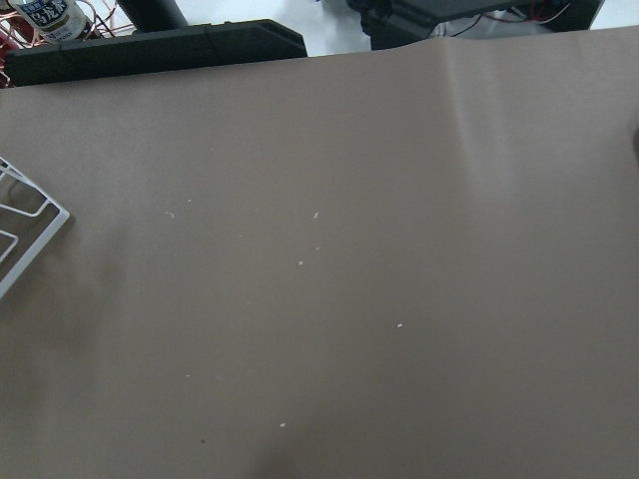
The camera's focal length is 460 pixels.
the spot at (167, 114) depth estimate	0.57 m.
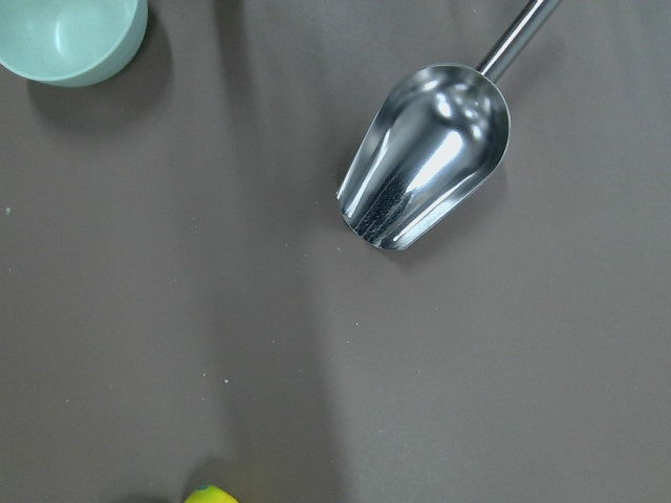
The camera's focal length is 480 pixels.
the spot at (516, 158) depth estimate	0.38 m.
